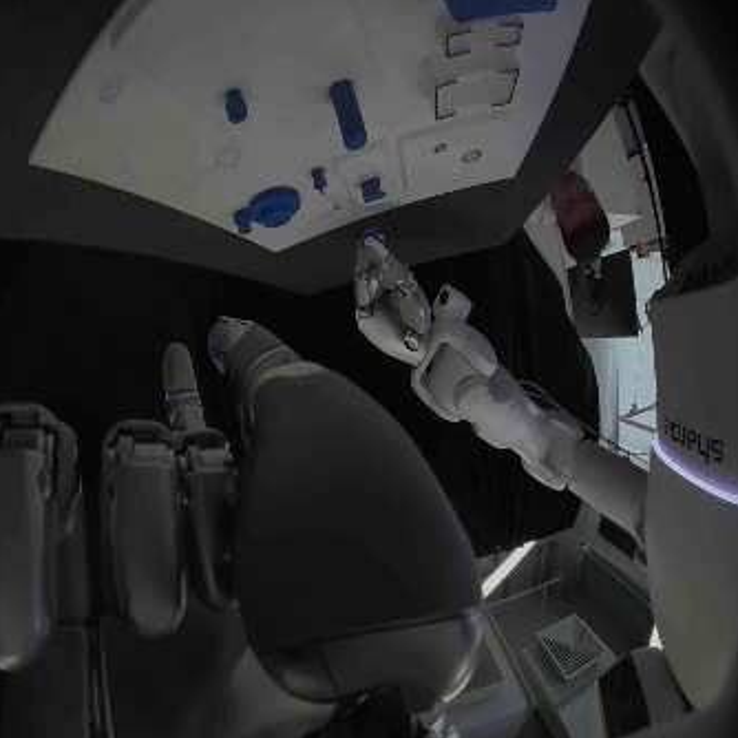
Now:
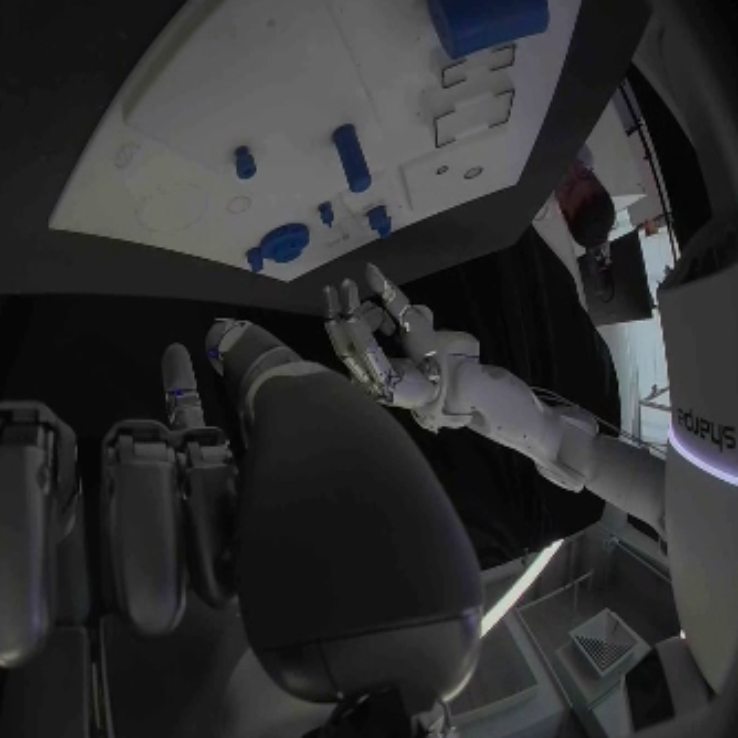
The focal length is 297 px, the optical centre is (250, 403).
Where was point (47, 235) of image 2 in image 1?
[27, 172]
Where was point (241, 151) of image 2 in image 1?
[233, 93]
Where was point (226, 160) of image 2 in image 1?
[217, 102]
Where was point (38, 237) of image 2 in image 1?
[18, 174]
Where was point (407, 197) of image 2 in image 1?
[403, 174]
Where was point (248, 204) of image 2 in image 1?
[238, 157]
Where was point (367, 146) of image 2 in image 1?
[365, 108]
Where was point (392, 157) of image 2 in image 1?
[390, 127]
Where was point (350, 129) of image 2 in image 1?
[348, 85]
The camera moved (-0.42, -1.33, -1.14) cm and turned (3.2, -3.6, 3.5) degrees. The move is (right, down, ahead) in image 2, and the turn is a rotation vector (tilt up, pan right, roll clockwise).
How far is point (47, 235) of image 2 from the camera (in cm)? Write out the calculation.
Match in image 1: (27, 172)
Lens distortion: too large to triangulate
Depth by eye ≈ 19.9 cm
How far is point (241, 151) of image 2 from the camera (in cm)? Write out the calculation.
Match in image 1: (233, 93)
Lens distortion: too large to triangulate
Depth by eye ≈ 16.5 cm
